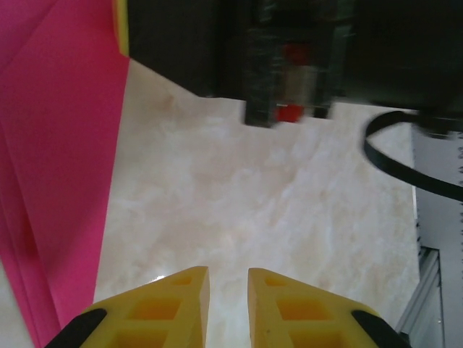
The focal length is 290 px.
**Question:** Along the line the hand is pointing, how far ahead of the fingertips does the pink paper @ [63, 83] lie?
**Answer:** around 1.9in

**Question:** lateral offset of the pink paper @ [63, 83] from the gripper fingers?
**Answer:** left by 2.7in

